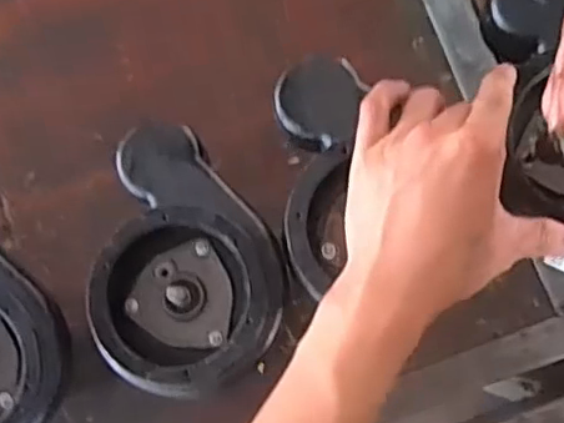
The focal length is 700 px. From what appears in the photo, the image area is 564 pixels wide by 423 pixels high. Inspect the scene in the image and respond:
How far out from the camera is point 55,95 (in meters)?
0.650

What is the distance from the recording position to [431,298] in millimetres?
334

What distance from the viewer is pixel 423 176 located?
0.353 m

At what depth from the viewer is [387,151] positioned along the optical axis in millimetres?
385

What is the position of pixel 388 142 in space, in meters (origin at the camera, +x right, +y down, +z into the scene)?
(0.058, -0.036, 0.389)

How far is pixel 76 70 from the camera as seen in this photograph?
656 millimetres

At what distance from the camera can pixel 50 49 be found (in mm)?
658

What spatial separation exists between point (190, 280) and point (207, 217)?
0.042 metres

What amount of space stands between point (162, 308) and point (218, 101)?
0.257 metres

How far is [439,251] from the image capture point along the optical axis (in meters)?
0.340

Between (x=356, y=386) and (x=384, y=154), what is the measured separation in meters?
0.131

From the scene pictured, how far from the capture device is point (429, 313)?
33.2 centimetres

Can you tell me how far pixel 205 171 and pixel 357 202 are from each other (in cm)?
10.5

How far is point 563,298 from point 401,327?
0.999ft

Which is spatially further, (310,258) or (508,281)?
(508,281)

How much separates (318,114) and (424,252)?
128mm

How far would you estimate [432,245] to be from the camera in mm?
341

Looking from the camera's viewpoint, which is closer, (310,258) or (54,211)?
(310,258)

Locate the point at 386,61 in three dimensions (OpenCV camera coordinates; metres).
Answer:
(0.090, -0.126, 0.629)

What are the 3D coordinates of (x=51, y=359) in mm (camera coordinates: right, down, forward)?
(-144, 94, 429)
